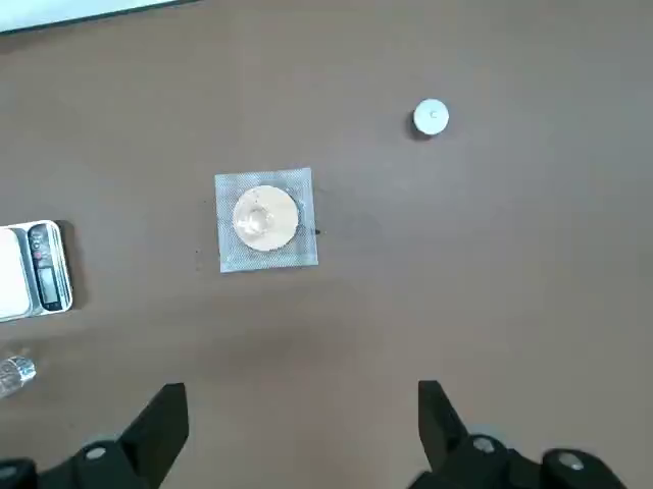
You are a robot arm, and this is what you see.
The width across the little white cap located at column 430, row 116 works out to 5 cm.
